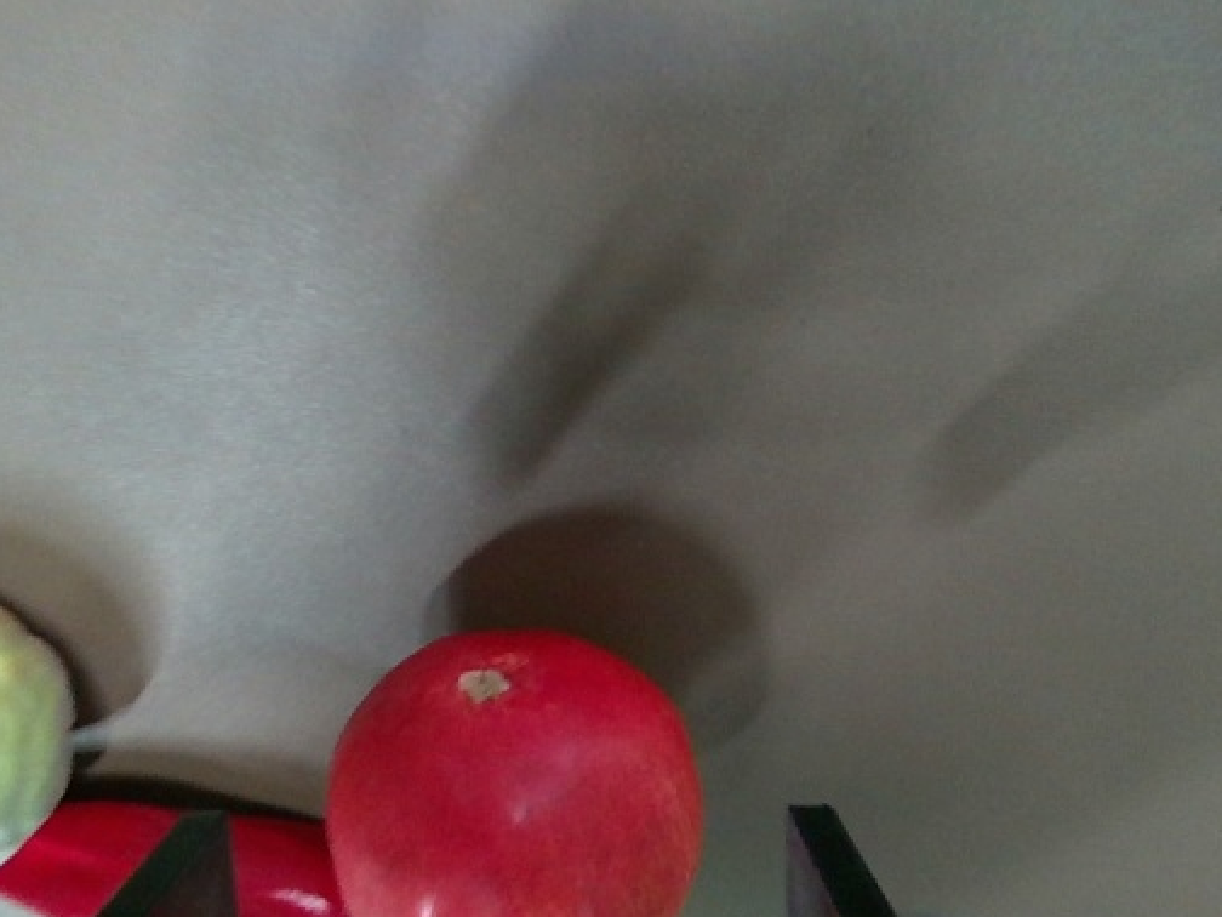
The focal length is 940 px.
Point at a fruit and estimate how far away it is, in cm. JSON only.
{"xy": [515, 826], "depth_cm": 15.7}
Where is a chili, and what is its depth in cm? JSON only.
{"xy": [255, 881], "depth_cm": 23.5}
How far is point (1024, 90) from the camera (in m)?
0.143
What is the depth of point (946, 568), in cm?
19.0
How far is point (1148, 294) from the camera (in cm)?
15.7
